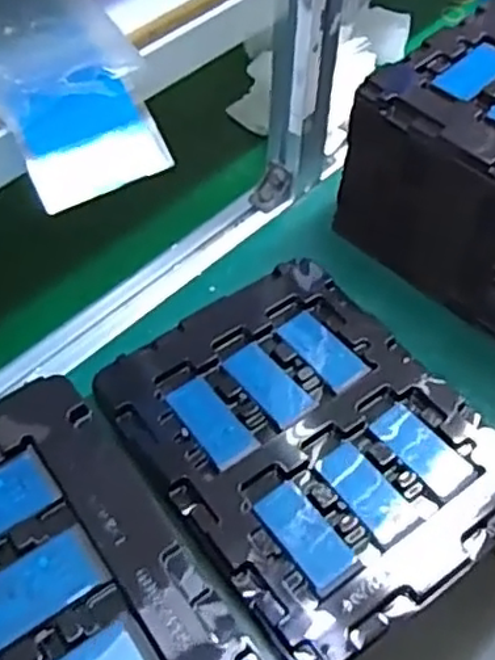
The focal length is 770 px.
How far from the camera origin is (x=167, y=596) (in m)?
0.379

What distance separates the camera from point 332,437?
57.8 cm

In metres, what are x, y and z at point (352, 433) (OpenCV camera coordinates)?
(0.078, 0.077, 0.579)

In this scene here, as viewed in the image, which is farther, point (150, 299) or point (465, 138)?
point (150, 299)

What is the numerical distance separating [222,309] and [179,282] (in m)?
0.081

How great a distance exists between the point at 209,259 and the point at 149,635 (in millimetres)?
421

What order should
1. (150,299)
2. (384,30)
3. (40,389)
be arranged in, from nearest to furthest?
(40,389)
(150,299)
(384,30)

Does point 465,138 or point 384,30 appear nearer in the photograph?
point 465,138

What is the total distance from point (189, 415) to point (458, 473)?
0.201 metres

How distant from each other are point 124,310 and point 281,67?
0.841 feet

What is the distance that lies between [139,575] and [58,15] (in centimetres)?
39.1

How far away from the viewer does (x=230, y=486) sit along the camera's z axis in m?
0.549

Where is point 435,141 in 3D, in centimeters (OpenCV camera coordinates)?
(14.5, -14.6, 59.2)

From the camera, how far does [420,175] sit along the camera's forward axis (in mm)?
628

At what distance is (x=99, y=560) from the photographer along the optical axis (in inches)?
15.39

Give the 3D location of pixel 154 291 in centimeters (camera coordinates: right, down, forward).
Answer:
(-8.6, -3.5, 69.9)

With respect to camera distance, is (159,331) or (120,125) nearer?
(120,125)

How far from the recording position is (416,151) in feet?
2.015

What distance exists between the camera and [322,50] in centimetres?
64.7

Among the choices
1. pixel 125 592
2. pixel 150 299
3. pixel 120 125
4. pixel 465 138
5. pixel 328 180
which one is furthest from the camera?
pixel 328 180

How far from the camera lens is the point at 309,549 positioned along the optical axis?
526 millimetres

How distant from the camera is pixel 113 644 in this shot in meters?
0.368

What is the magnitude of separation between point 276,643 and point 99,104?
36.5 cm
